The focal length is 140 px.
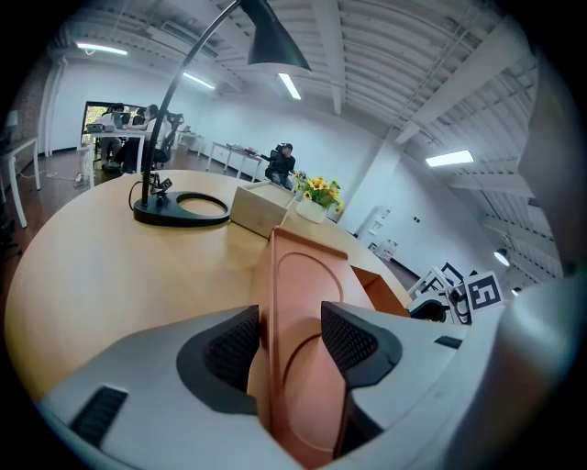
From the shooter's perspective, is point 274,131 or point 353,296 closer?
point 353,296

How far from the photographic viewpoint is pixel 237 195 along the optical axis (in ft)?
0.91

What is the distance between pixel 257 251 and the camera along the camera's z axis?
0.858 feet

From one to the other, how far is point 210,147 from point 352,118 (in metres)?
4.50

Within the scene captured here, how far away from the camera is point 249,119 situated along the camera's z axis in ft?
10.96

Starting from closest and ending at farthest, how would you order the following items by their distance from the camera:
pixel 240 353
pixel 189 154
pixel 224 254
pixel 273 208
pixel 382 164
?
pixel 240 353 → pixel 224 254 → pixel 273 208 → pixel 382 164 → pixel 189 154

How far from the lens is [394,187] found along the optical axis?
10.179 feet

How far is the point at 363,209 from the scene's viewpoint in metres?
3.41

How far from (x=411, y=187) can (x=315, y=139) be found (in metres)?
2.86

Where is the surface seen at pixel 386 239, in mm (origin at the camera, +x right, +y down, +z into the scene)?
(2680, 176, 3604)

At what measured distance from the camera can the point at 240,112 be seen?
10.827ft

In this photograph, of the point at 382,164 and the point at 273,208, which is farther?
the point at 382,164

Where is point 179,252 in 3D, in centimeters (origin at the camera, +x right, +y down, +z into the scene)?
(-17.1, 3.0, 17.1)

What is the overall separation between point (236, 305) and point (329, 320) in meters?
0.12

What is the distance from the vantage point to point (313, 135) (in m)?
3.13

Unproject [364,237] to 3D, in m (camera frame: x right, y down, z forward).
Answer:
(1.982, 0.119, 3.675)

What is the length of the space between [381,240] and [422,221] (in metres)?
1.37

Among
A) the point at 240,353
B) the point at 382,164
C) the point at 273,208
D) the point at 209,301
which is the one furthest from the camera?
the point at 382,164

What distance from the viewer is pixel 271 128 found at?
331.4cm

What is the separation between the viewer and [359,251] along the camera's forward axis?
56.3 cm

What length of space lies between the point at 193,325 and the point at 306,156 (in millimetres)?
3924

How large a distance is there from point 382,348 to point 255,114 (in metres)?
4.92

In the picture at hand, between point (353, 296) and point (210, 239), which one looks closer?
point (353, 296)
